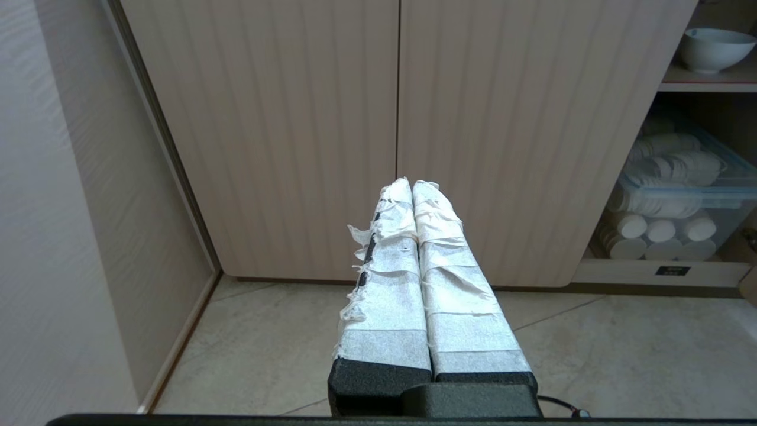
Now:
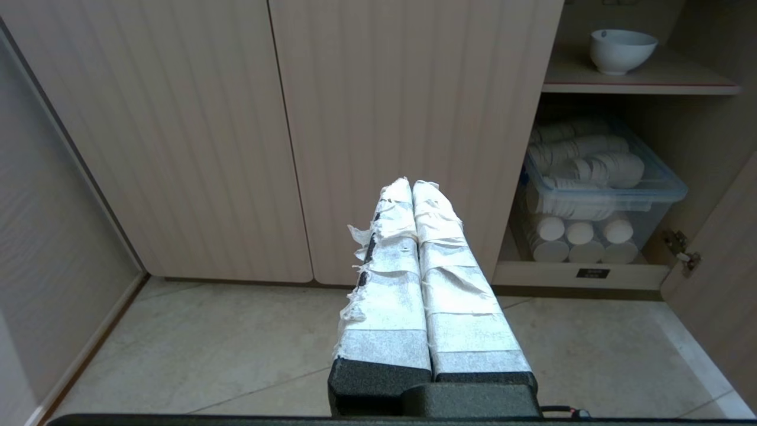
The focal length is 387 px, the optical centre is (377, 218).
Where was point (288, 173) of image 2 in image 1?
[387, 172]
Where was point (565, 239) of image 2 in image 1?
[646, 236]
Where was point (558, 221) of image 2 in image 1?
[640, 219]
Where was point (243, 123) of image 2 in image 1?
[352, 122]
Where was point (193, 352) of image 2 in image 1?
[279, 352]
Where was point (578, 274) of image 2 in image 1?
[658, 272]
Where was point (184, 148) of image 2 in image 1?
[286, 147]
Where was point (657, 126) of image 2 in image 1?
[734, 124]
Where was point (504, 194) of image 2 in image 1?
[600, 192]
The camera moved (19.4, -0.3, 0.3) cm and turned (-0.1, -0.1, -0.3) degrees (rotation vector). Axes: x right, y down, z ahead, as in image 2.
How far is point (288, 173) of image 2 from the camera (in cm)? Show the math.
Match in image 1: (387, 172)
Lens distortion: small
Without the rotation = (387, 172) rotated by (0.1, 0.1, 0.3) degrees = (388, 171)
Shift in x = 388 − 288 = 100 px
Pixels from centre = 388 − 377 = 11 px
Depth = (focal length × move right − pixels from centre × move ahead) / shift = (387 × 19.4 − 11 × 0.3) / 100 = (7507.8 − 3.3) / 100 = 7504.5 / 100 = 75.0 cm
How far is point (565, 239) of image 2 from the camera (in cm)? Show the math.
Match in image 1: (646, 236)
Lens distortion: small
Without the rotation = (646, 236) rotated by (0.1, 0.1, 0.3) degrees = (647, 237)
Shift in x = 647 − 565 = 82 px
Pixels from centre = 647 − 377 = 270 px
Depth = (focal length × move right − pixels from centre × move ahead) / shift = (387 × 19.4 − 270 × 0.3) / 82 = (7507.8 − 81) / 82 = 7426.8 / 82 = 90.6 cm
